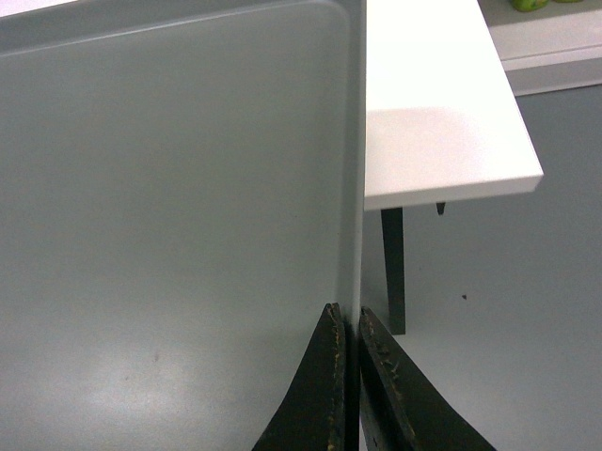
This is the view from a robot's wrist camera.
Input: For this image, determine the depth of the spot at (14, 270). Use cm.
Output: Around 14.4 cm.
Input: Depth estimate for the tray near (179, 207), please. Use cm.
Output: It's roughly 14.1 cm from the lens.
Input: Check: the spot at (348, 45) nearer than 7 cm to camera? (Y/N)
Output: N
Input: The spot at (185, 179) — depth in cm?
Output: The camera is 14.7 cm from the spot at (185, 179).
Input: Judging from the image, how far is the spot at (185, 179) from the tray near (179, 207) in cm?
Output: Around 1.3 cm, point to point.
